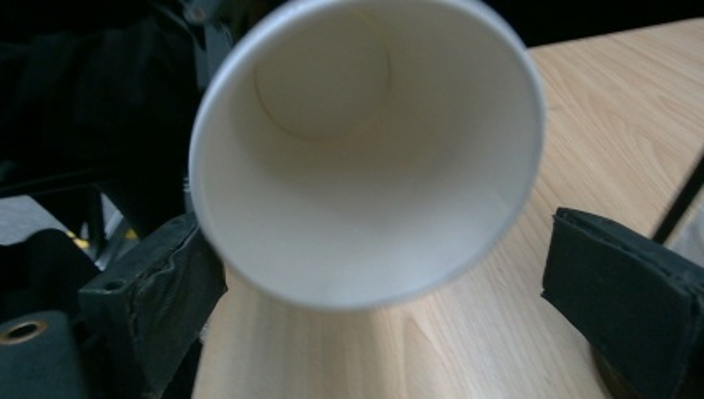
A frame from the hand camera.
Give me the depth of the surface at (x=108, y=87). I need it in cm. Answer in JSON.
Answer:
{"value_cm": 31.0}
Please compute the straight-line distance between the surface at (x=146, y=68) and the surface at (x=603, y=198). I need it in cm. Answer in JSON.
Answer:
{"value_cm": 37.2}
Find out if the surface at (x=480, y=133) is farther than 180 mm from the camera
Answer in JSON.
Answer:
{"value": false}
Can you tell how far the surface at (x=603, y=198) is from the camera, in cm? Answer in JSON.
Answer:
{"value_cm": 26.2}
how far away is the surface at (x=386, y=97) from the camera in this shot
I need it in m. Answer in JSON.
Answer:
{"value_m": 0.145}
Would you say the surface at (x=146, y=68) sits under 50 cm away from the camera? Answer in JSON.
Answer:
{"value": true}
